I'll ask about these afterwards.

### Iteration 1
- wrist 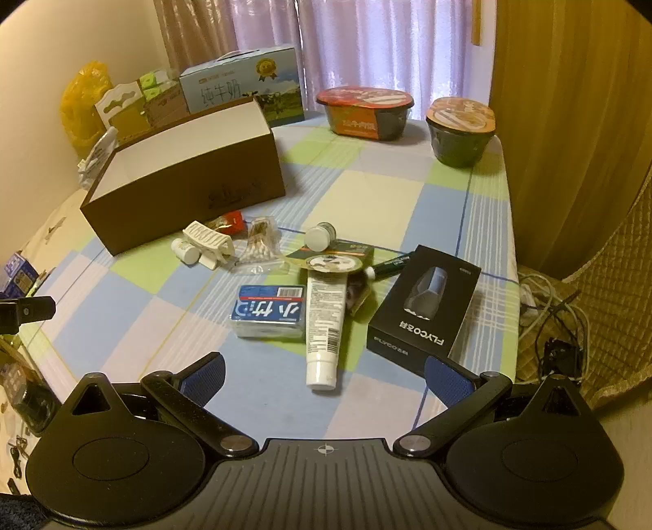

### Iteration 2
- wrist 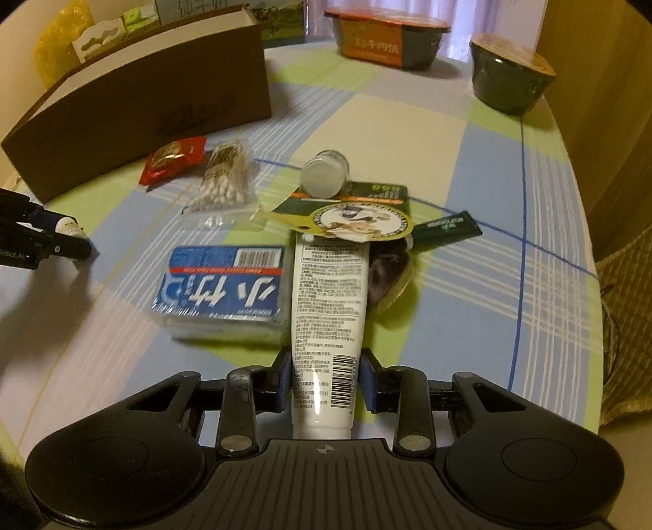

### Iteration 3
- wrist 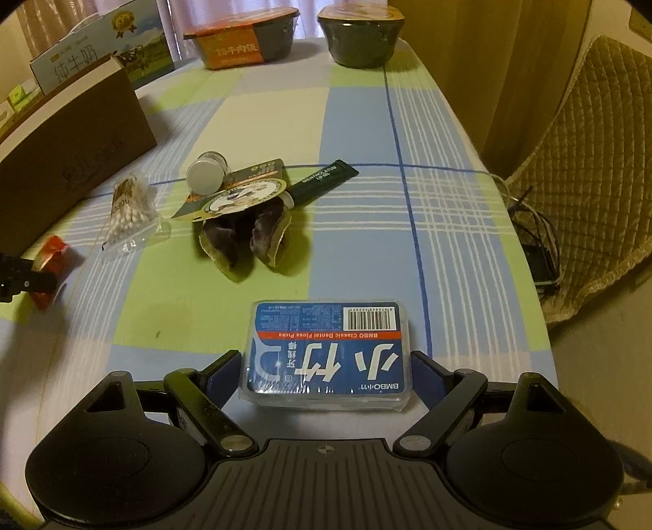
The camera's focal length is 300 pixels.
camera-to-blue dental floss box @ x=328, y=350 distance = 0.13 m
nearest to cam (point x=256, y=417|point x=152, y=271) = Point x=256, y=417
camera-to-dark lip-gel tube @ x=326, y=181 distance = 0.25 m
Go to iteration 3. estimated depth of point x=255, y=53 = 0.39 m
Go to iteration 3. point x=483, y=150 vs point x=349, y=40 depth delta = 0.39 m
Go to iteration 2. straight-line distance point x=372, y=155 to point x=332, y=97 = 0.14 m
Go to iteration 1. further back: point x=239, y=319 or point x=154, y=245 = Point x=154, y=245
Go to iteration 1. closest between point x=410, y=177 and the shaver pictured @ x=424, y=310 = The shaver pictured @ x=424, y=310
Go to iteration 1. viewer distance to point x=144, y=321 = 0.36 m
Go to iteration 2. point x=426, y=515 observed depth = 0.04 m
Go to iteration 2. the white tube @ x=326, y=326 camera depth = 0.14 m
